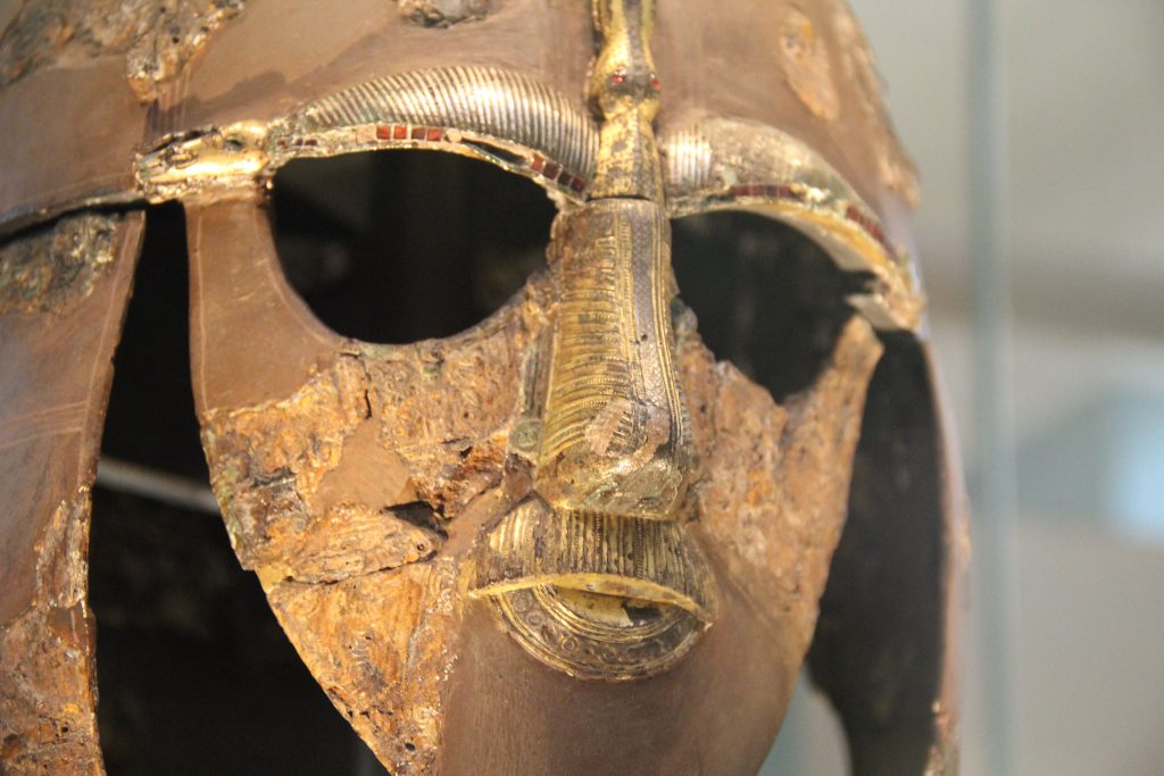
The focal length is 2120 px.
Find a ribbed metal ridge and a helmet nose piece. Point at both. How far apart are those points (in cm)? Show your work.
Ribbed metal ridge: at (465, 109), depth ≈ 45.0 cm
Helmet nose piece: at (614, 369), depth ≈ 44.1 cm
Offset in the image plane ≈ 6.3 cm
Depth offset = 45.0 - 44.1 = 0.9 cm
Straight-line distance = √(offset in the image plane² + depth offset²) = √(6.3² + 0.9²) = 6.4 cm
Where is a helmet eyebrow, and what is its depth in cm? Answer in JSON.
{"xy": [388, 124], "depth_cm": 44.7}
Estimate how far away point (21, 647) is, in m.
0.44
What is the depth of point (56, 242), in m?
0.47
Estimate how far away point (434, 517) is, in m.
0.45
